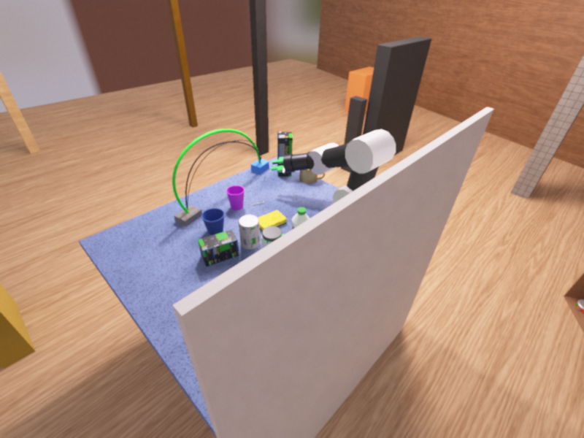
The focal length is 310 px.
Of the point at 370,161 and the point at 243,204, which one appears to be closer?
the point at 370,161

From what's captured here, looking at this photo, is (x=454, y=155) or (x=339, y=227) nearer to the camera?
(x=339, y=227)

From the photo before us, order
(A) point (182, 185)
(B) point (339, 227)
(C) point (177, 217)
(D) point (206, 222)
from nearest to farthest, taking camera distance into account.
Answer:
(B) point (339, 227)
(D) point (206, 222)
(C) point (177, 217)
(A) point (182, 185)

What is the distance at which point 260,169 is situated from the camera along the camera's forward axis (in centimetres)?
158.6

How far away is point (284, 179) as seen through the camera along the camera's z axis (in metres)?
1.571

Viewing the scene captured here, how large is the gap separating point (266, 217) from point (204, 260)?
312mm

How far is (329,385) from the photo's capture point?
1024 mm

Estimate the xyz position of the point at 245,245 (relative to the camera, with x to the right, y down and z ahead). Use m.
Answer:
(-0.169, 0.097, 1.150)

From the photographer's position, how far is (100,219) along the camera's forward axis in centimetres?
229.0

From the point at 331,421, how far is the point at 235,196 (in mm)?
1002

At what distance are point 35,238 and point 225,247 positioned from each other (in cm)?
181.4

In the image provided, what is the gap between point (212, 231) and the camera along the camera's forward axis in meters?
1.203

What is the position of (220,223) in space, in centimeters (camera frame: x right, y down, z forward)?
(-27.1, 1.5, 118.8)

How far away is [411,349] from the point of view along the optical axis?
60.94 inches

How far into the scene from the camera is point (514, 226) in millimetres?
2344

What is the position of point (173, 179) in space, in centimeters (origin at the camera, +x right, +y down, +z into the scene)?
(-43.9, -14.7, 116.6)

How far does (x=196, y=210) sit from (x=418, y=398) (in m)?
1.247

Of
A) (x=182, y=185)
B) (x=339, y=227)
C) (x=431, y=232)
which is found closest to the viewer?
(x=339, y=227)

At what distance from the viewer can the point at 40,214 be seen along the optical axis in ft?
7.588

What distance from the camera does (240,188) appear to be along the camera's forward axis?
4.432ft

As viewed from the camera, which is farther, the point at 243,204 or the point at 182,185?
the point at 182,185

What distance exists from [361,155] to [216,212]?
24.04 inches

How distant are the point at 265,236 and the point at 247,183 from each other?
0.575m
